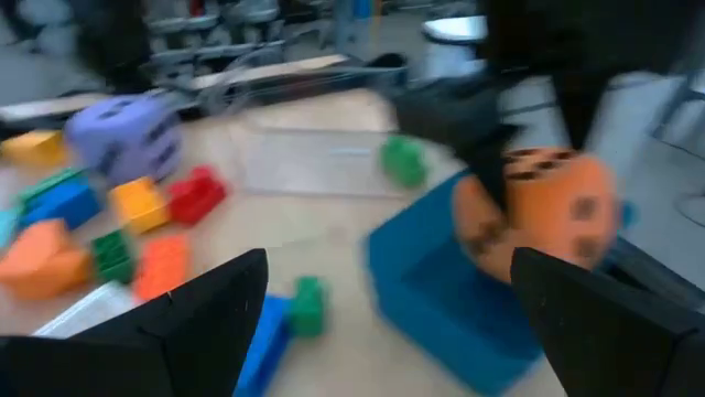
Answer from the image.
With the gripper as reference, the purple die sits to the left.
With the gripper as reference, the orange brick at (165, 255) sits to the left.
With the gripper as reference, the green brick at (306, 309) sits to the left.
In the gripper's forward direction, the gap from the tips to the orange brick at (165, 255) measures 16.6 cm.
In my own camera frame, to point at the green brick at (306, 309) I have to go down.
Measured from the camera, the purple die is 36.5 cm away.
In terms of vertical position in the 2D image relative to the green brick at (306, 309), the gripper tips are further up.
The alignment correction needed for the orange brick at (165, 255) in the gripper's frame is 16.9 cm to the left and 9.3 cm down.
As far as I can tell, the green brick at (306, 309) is 24.4 cm from the camera.
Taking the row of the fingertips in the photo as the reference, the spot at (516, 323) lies below it.
